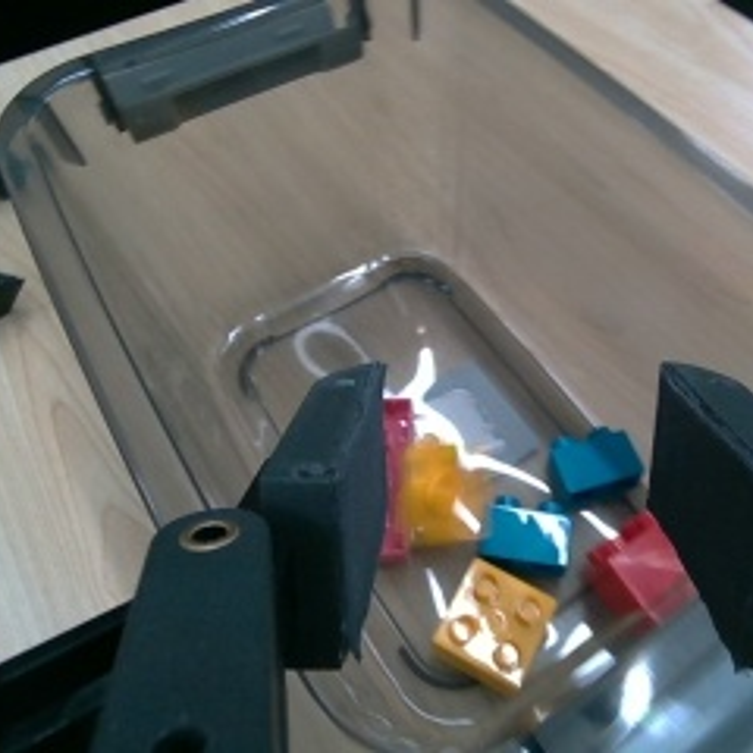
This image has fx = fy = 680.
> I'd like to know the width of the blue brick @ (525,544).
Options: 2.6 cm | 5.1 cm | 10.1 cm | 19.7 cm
2.6 cm
